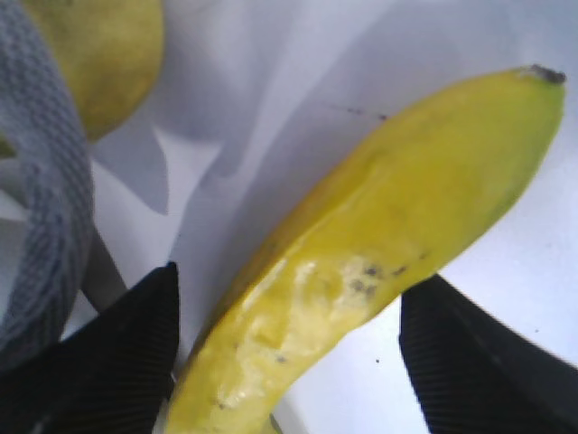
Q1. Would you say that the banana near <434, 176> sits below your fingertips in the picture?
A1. no

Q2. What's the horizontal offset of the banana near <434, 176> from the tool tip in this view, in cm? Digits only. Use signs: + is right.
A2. 3.0

